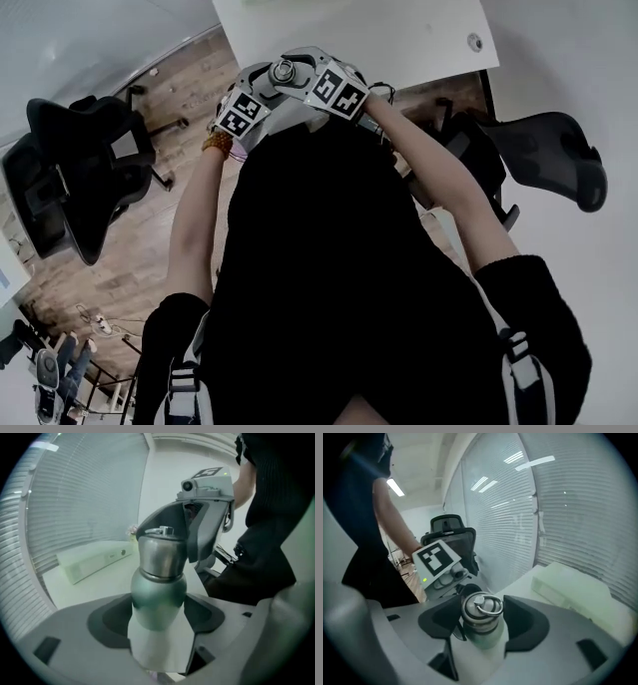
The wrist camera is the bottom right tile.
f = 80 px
Measured from the camera, the farther of the steel lid near <482, 606> and the point at <485, 522> is the point at <485, 522>.
The distance from the camera to the point at <497, 540> comes out to 0.725 meters.
Of the point at <519, 551> and the point at <489, 509>, the lower depth value goes to the point at <519, 551>.
The distance from the camera to the point at <418, 567> is 0.103 meters.
For the point at <521, 572> versus the point at <475, 490>, the deeper object is the point at <475, 490>.
The estimated distance from the steel lid near <482, 606> to the point at <475, 490> is 1.109 meters.
